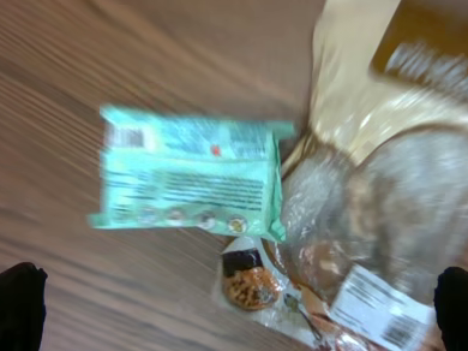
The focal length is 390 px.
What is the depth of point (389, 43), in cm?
21.8
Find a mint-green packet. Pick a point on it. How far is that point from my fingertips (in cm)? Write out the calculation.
Where the fingertips would meet: pixel (249, 285), depth ≈ 9.5 cm
Mint-green packet: pixel (190, 167), depth ≈ 23.7 cm
Forward = object depth - fingertip depth = 23.7 - 9.5 = 14.2 cm
Right of the fingertips ≈ -3.6 cm
Down from the fingertips ≈ -2.0 cm
Distance = sqrt(forward^2 + right^2 + down^2) = sqrt(14.2^2 + (-3.6)^2 + (-2.0)^2) = 14.8 cm
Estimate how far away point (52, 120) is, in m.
0.270
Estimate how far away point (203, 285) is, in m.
0.264
